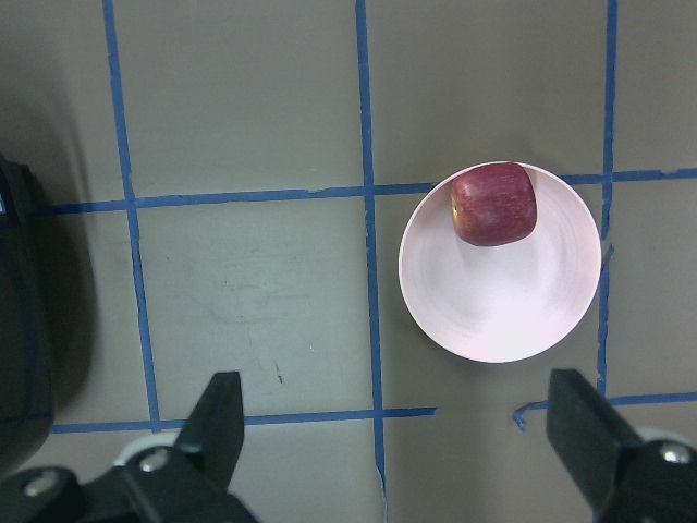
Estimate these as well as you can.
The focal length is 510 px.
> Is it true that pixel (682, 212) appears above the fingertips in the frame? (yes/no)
Yes.
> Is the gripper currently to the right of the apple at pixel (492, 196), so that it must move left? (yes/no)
No.
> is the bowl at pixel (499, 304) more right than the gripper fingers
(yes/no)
Yes.
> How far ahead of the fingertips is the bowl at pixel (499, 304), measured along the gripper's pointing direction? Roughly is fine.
About 36 centimetres.
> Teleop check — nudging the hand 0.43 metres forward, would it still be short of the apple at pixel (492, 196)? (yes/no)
No.
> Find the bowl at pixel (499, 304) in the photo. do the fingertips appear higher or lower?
Lower.
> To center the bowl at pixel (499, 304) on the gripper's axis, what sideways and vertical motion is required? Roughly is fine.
13 centimetres to the right, 8 centimetres down.
